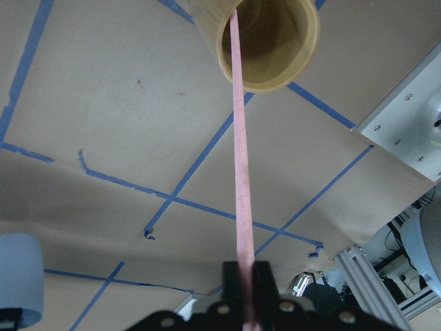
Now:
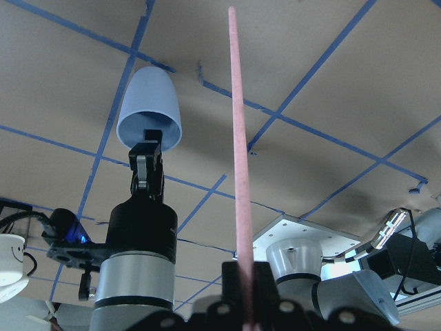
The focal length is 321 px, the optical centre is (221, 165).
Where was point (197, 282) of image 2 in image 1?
out of view
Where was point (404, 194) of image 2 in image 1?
[305, 259]
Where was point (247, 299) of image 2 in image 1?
on the gripper
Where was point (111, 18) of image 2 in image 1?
out of view
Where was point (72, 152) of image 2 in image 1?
out of view
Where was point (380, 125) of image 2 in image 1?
[273, 200]
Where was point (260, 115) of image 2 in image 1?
[154, 199]
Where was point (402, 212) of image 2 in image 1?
[306, 276]
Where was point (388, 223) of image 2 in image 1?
[294, 288]
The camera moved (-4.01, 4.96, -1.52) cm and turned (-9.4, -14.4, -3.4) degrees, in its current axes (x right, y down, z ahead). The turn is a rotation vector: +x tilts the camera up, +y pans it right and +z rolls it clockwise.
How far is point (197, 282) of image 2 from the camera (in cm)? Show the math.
Match in image 1: out of view, so can't triangulate
Estimated depth ≈ 109.3 cm
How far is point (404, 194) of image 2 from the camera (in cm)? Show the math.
Match in image 1: (305, 259)
Lens distortion: small
With the camera's turn undone = (305, 259) rotated by (9.4, 14.4, 3.4) degrees = (390, 218)
Disparity in y = 218 - 194 = 24 px
Pixels from centre = 218 - 165 = 53 px
Depth = (focal length × move down - pixels from centre × move ahead) / disparity = (321 × 4.96 - 53 × (-1.52)) / 24 = (1592.16 - (-80.56)) / 24 = 1672.72 / 24 = 69.7 cm
